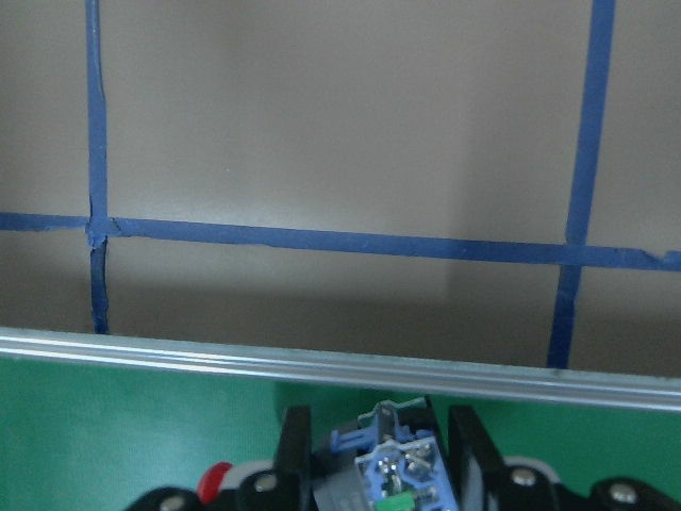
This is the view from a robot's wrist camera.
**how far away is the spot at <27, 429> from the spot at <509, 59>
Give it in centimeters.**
27.1 cm

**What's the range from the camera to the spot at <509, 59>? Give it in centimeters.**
22.9 cm

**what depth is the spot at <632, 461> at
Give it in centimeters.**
18.2 cm

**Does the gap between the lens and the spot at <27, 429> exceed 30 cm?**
No

